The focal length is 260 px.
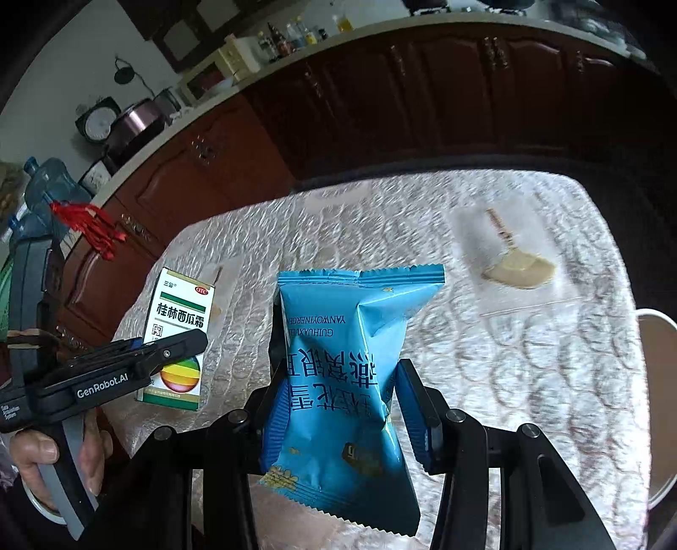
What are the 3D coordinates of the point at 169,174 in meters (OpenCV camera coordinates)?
(-0.613, -0.452, 0.715)

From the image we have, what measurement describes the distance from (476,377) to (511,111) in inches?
48.99

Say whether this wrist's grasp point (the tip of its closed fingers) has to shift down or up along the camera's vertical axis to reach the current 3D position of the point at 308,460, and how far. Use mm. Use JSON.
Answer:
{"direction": "down", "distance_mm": 27}

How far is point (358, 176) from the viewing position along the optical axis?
4.337ft

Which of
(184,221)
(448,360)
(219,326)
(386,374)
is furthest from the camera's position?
(184,221)

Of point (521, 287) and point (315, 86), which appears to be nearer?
point (521, 287)

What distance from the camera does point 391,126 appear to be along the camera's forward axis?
1009mm

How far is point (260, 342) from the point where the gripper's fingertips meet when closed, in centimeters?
15.4

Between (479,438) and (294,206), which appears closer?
(479,438)

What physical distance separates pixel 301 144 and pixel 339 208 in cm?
111.4

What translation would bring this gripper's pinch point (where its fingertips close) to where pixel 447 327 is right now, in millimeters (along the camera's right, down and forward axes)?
(82, -15, 61)

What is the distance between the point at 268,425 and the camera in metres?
0.074

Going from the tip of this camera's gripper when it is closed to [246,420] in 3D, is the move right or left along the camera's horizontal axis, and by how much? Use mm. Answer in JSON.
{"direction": "left", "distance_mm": 30}

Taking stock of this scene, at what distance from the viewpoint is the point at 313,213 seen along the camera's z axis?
13.69 inches

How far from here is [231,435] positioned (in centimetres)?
6.5

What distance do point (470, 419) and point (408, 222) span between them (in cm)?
23.5

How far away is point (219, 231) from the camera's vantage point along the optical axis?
0.450m

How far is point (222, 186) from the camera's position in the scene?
3.120ft

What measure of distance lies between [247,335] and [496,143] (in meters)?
1.323

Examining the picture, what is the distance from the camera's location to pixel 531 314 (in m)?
0.160

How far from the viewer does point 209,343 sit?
11.40 inches

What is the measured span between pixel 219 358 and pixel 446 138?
1.266 metres

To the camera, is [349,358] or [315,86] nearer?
[349,358]

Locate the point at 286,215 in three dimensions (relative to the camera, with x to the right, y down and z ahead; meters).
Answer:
(-0.080, -0.128, 0.375)

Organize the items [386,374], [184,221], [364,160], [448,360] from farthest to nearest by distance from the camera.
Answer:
[364,160] > [184,221] > [448,360] > [386,374]

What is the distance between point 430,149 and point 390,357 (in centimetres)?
129.8

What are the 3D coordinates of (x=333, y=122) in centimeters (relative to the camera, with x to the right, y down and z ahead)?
(-3.2, -84.8, 103.9)
